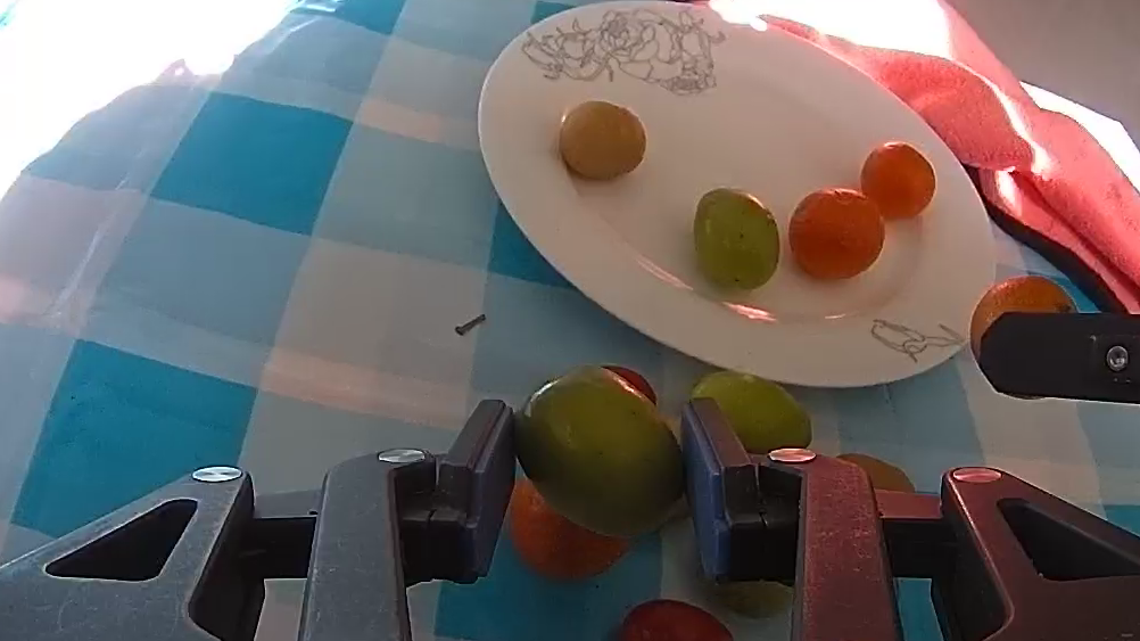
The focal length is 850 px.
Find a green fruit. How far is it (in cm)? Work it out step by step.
Position in the image: (600, 453)
Endpoints: (548, 384), (653, 527)
Size in the image = sqrt((653 - 548)^2 + (527 - 384)^2) = 177 px
Physical size ≈ 3.1 cm
Depth = focal length * physical size / size in the image = 850 * 3.1 / 177 = 14.9 cm
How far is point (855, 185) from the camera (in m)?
0.340
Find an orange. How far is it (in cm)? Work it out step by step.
Position in the image: (840, 232)
Endpoints: (836, 189), (836, 279)
Size in the image = 279 - 189 = 90 px
Physical size ≈ 3.1 cm
Depth = focal length * physical size / size in the image = 850 * 3.1 / 90 = 29.3 cm
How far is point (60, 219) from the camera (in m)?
0.232
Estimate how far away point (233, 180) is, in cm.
26.2
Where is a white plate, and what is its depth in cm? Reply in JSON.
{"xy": [763, 114], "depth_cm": 36.0}
